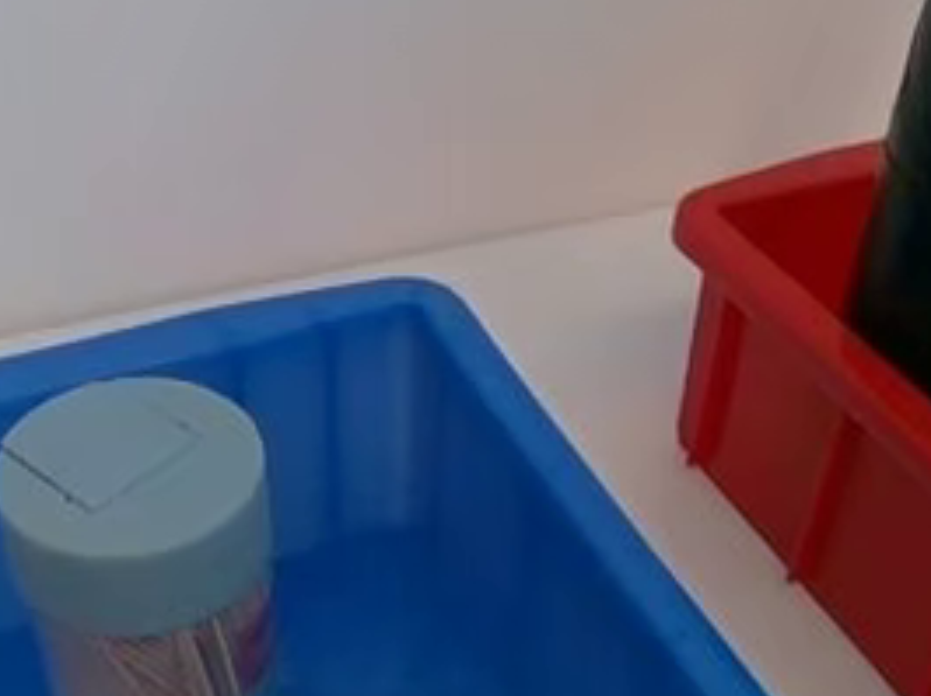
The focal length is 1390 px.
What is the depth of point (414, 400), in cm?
31.6
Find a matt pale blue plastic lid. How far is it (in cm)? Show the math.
Pixel: (127, 480)
Edges: (2, 516), (264, 497)
Apparent size = sqrt((264 - 2)^2 + (516 - 497)^2) = 263 px
Actual size ≈ 4.4 cm
Depth = focal length * actual size / apparent size = 1390 * 4.4 / 263 = 23.3 cm
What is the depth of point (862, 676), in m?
0.315
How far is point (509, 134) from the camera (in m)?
0.433
